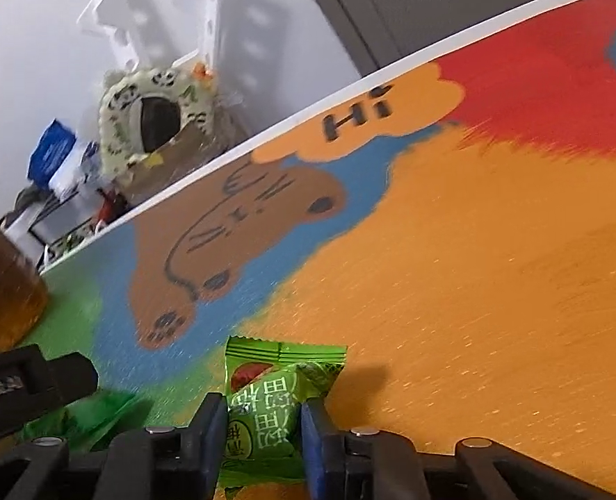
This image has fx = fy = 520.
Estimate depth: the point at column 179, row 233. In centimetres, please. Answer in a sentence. Seen from the camera, the point at column 179, row 233 lies at a depth of 35.8 cm.
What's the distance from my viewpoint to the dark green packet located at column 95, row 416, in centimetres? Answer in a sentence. Seen from the camera, the dark green packet located at column 95, row 416 lies at a depth of 22.5 cm.
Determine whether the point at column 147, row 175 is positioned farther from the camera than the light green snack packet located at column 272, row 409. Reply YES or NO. YES.
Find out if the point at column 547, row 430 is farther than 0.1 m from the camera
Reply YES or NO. YES.
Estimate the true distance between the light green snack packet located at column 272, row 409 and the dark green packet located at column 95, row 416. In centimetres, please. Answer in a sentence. Taking depth into account, the light green snack packet located at column 272, row 409 and the dark green packet located at column 95, row 416 are 13.7 cm apart.
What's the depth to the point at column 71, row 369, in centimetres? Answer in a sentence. The distance between the lens and the point at column 71, row 369 is 15.4 cm.
